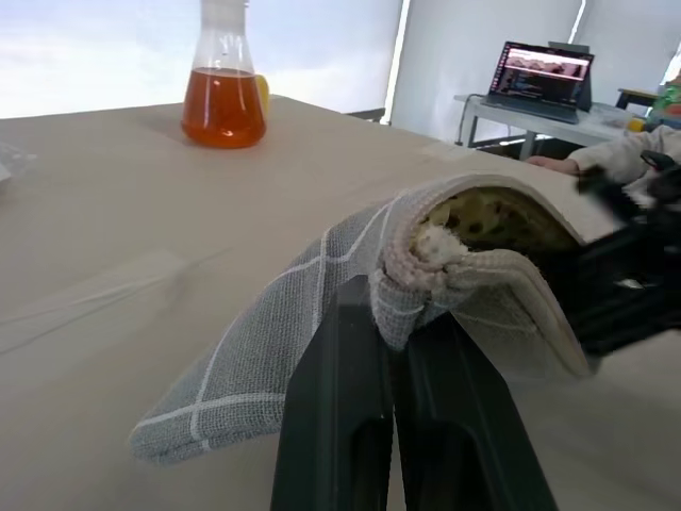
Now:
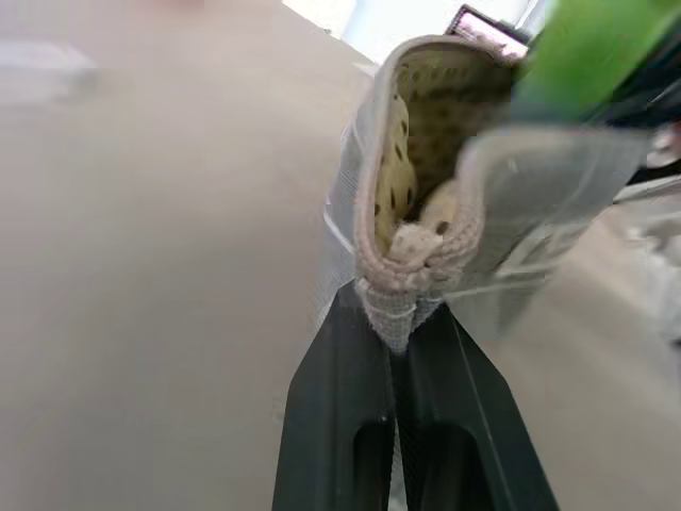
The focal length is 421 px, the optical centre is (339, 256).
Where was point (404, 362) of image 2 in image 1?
on the gripper
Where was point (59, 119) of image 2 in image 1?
[168, 344]
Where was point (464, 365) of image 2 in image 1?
on the gripper
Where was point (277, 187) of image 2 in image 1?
hidden
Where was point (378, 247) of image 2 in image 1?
moved
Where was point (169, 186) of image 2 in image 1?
hidden
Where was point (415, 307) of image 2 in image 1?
on the gripper
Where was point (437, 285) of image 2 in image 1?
on the gripper
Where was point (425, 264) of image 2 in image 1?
moved
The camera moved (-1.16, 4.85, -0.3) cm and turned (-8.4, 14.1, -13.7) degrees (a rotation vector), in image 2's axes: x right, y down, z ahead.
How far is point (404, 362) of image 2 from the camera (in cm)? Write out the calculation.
Same point in image 1: it moves with the camera, so can't triangulate
Estimated depth ~ 6.8 cm
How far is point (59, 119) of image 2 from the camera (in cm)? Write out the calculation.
Same point in image 1: (168, 344)
Lens distortion: small
Corrected for the turn = (168, 344) rotated by (8.4, -14.1, 13.7) degrees = (24, 228)
Shift in y = 228 - 119 = 109 px
Pixels from centre = 228 - 256 = -28 px
Depth = (focal length * move down - pixels from centre * move ahead) / shift = (421 * 4.85 - (-28) * (-0.3)) / 109 = (2041.85 - 8.4) / 109 = 2033.45 / 109 = 18.7 cm
